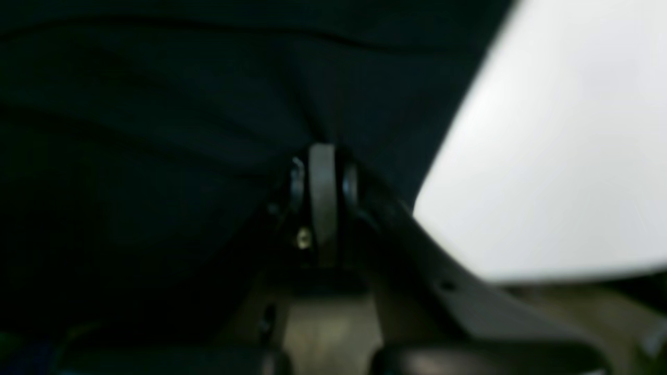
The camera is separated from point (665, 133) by 15.5 cm.
